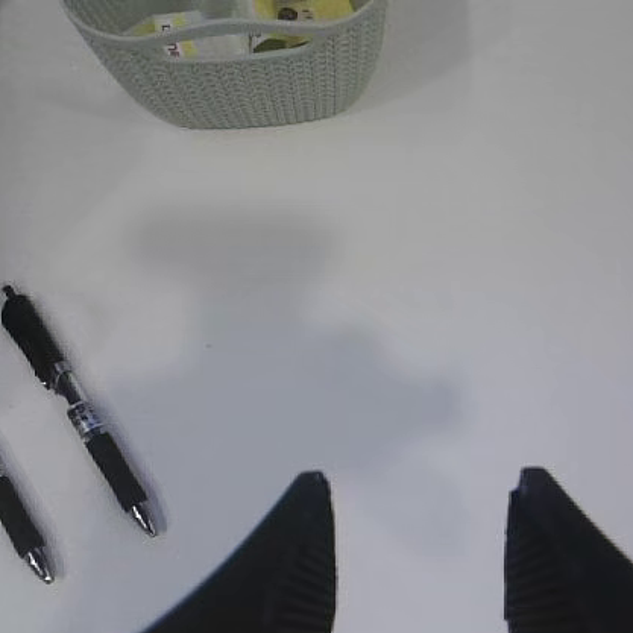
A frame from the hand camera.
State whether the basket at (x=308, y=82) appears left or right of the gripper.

left

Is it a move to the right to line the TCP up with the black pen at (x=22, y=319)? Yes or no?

No.

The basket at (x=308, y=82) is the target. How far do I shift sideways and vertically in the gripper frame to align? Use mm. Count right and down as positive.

(-48, -34)

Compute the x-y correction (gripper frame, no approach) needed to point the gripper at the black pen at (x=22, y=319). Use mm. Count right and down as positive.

(-189, 72)

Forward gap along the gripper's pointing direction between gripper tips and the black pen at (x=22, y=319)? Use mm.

243

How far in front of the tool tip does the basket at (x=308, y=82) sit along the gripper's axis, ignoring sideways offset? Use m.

0.290

